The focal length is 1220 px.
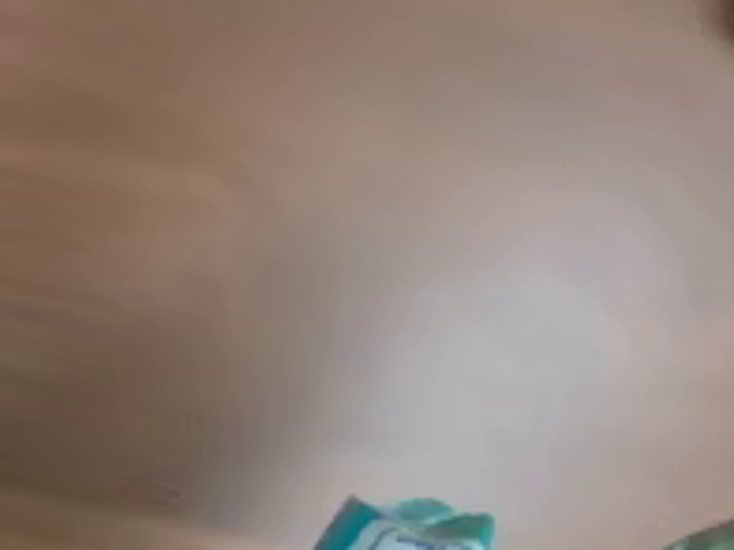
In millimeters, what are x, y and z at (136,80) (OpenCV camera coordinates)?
(-78, -69, 449)

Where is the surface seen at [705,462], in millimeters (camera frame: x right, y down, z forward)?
(131, 73, 458)

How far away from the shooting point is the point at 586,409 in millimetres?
455

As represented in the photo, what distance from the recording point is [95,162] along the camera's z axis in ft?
1.461

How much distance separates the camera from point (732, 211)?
1.529 feet

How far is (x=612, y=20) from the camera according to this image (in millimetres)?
466

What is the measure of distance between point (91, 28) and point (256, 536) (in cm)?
18.7

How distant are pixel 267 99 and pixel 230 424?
0.382 feet

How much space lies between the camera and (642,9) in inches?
18.42

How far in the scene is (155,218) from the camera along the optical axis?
0.446 m

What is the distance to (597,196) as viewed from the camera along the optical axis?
1.513 feet

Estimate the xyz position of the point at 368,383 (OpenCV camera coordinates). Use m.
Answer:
(0.002, 0.039, 0.448)

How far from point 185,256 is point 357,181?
0.215 ft

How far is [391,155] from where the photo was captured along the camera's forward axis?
45.5cm

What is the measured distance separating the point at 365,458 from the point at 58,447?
0.103m

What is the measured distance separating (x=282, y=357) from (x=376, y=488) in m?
0.058

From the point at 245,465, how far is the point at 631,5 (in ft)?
0.743

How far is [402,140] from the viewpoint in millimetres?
455
